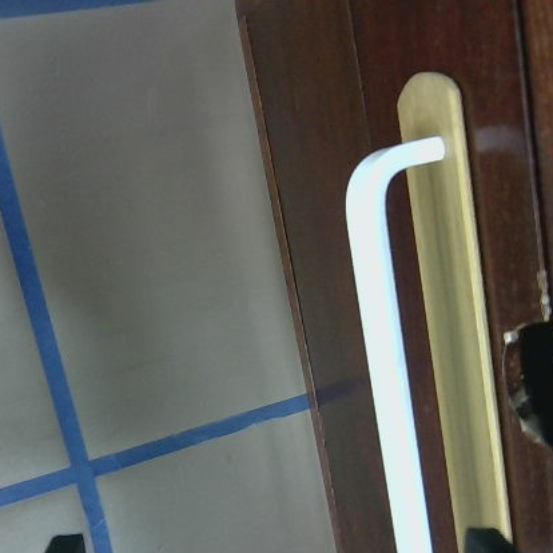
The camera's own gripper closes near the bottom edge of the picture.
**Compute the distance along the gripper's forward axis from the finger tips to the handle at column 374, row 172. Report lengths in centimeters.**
About 4.3 centimeters, forward only.

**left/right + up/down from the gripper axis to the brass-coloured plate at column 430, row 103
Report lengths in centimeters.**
It's 5.3 centimeters to the right and 12.2 centimeters up.

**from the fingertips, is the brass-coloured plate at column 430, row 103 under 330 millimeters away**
yep

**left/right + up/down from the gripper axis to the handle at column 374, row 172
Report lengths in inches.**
In the gripper's frame, pointing the fingers straight at the handle at column 374, row 172 calls for a shift of 1.3 inches to the right and 3.9 inches up.

